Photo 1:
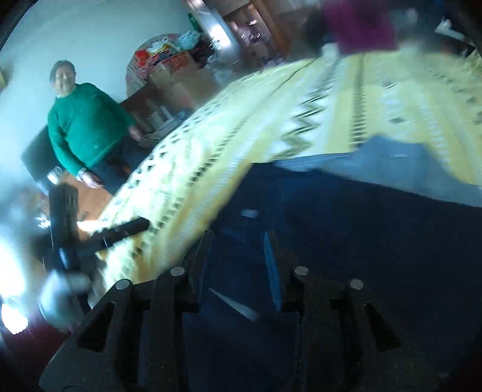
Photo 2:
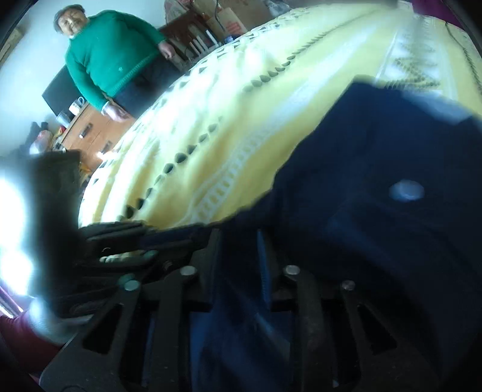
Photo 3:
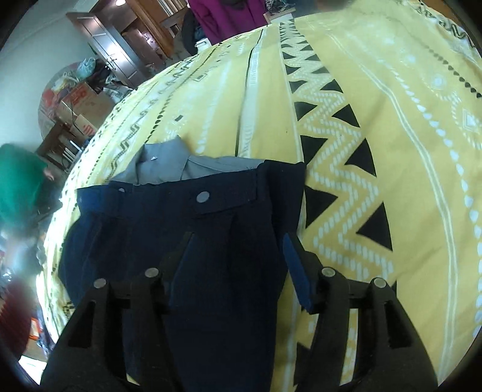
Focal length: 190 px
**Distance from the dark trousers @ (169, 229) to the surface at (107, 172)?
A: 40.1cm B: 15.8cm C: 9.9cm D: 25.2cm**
A

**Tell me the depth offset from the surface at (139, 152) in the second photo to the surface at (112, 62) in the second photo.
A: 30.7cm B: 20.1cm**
B

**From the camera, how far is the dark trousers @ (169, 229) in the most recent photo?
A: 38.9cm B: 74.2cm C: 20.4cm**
C

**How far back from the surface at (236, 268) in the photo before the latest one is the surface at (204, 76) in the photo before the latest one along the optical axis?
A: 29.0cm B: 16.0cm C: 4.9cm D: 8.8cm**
A

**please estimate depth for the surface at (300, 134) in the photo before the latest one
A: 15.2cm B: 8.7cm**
A

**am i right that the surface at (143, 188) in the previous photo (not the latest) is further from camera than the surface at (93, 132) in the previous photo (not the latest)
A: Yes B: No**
B

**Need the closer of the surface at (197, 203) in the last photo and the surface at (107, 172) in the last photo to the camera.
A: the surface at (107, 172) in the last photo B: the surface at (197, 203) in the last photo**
B

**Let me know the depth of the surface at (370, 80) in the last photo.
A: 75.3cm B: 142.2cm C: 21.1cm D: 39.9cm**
C

